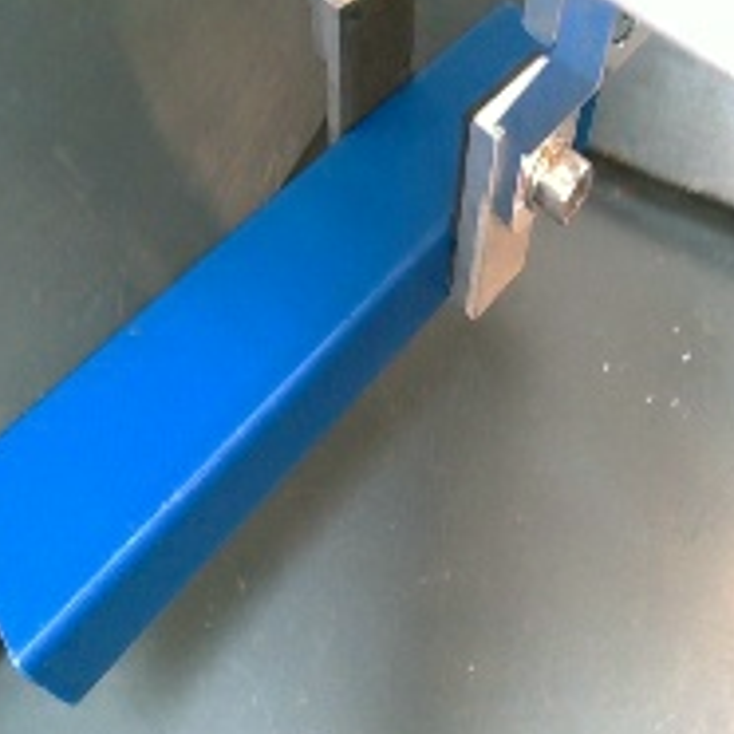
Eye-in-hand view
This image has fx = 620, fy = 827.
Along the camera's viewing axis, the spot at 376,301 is 5 inches out.
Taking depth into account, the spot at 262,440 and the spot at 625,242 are 5 inches apart.
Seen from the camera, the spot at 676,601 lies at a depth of 6 inches.
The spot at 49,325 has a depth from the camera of 6 inches.
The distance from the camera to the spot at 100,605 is 4 inches.
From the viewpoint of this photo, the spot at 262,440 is 5 inches away.
